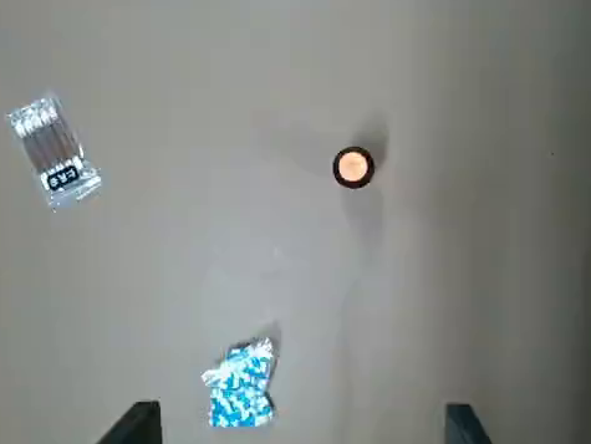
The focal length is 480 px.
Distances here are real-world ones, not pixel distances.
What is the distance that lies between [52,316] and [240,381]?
10.40 inches

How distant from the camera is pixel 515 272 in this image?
1.859 feet

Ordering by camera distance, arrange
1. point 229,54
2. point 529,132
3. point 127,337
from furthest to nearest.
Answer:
1. point 127,337
2. point 229,54
3. point 529,132

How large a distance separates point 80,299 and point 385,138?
44.1 centimetres

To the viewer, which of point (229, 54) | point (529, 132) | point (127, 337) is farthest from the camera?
point (127, 337)

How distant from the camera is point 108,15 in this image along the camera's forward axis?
1.998ft

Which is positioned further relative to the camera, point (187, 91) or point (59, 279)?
point (59, 279)

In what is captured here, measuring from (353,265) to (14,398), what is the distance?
1.636 feet

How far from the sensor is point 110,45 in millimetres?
612

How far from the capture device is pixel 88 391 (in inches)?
25.74

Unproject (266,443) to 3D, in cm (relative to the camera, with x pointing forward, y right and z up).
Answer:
(62.7, -3.8, -29.5)

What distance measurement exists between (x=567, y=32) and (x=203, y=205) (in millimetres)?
472

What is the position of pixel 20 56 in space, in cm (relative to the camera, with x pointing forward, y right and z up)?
(62.8, -33.5, 20.1)

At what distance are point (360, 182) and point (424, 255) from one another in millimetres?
145

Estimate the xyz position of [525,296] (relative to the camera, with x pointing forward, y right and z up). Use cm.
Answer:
(56.7, 28.2, -9.1)

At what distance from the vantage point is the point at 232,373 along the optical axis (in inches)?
24.12

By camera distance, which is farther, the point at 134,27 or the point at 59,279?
the point at 59,279

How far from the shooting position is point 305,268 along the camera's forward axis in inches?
23.69

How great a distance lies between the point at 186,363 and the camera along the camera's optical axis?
2.077 ft

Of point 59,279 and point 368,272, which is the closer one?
point 368,272

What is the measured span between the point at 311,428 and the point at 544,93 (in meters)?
0.503

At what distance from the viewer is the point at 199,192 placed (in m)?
0.611

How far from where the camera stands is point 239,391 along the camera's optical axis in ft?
2.006
